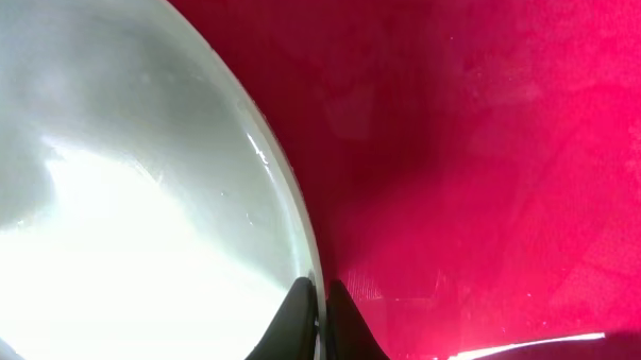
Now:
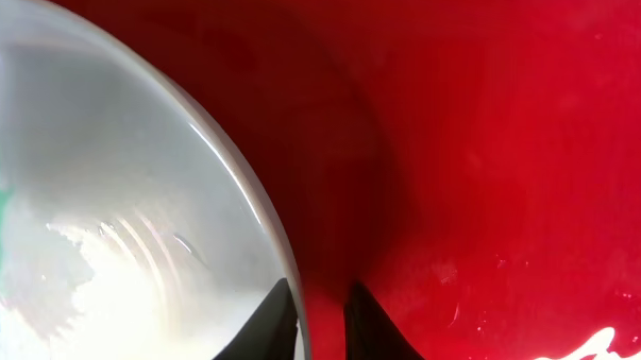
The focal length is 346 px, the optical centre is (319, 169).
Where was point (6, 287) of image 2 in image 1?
[38, 328]
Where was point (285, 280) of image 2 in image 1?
on the gripper
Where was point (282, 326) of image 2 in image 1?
on the gripper
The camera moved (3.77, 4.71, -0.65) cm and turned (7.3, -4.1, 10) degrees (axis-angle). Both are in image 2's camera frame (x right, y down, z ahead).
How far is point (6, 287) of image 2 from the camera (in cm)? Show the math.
Match in image 1: (38, 328)
Lens distortion: small
Corrected for the turn = (38, 328) rotated by (-7.3, 4.1, -10) degrees = (93, 422)
Parallax in y = 422 - 287 = 135 px
Pixels from centre = 422 - 169 = 253 px
Depth = (focal length * move down - pixels from centre * move ahead) / parallax = (346 * 4.71 - 253 * (-0.65)) / 135 = (1629.66 - (-164.45)) / 135 = 1794.11 / 135 = 13.3 cm
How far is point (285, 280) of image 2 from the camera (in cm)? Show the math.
Match in image 1: it moves with the camera, so can't triangulate
Estimated depth ~ 9.0 cm
